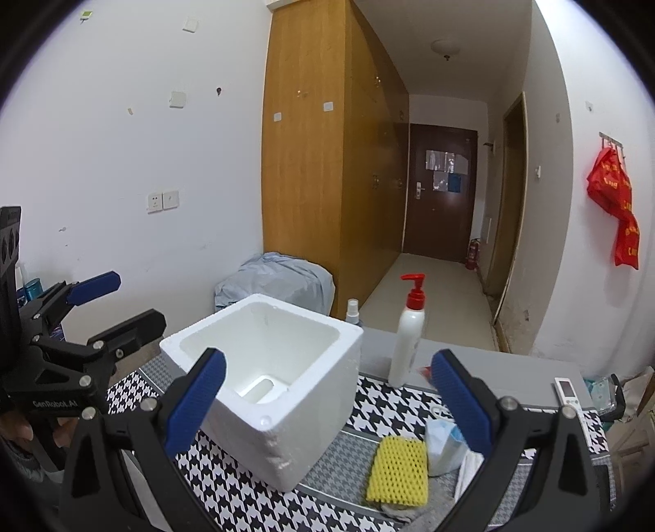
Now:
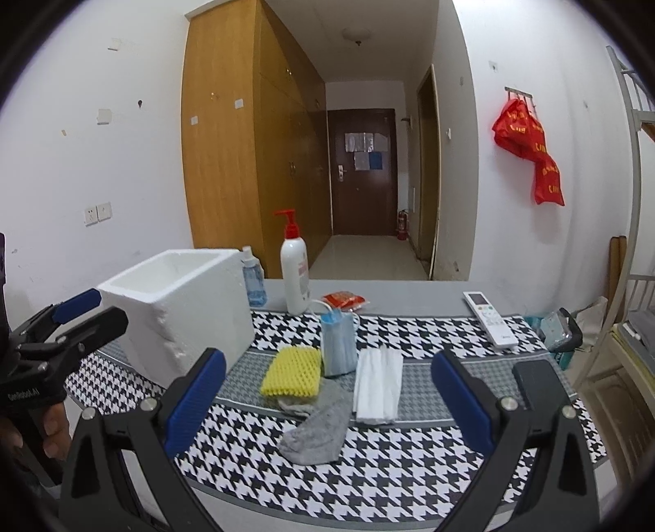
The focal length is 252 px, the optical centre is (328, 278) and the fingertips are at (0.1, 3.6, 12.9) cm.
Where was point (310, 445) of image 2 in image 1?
out of view
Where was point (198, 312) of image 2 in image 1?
[311, 415]
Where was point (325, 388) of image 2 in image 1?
[430, 494]
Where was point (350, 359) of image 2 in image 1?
[457, 462]
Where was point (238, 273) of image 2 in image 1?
[357, 357]
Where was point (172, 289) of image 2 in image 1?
[291, 407]
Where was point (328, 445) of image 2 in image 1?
out of view
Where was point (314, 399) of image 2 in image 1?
[419, 506]
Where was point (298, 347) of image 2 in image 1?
[401, 435]
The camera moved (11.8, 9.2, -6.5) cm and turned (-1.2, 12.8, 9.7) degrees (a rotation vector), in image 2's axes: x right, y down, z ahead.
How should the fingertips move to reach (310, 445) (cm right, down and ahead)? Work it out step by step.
Match in image 1: out of view, so can't triangulate
Depth by eye ≈ 22.3 cm
Right of the camera ≈ -1.9 cm
Down from the camera ≈ 17.6 cm
From the fingertips = (right, down, depth) − fingertips = (-1.9, 17.6, 22.3) − (0.1, 3.6, 12.9) = (-2.0, 14.0, 9.4) cm
Between the fingers? no
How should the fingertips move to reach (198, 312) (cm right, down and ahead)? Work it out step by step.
Match in image 1: (311, 415)
Lens distortion: too large to triangulate
Depth by eye ≈ 27.6 cm
Right of the camera ≈ -15.8 cm
Down from the camera ≈ 4.1 cm
From the fingertips = (right, down, depth) − fingertips = (-15.8, 4.1, 27.6) − (0.1, 3.6, 12.9) = (-15.9, 0.5, 14.7) cm
Between the fingers? no
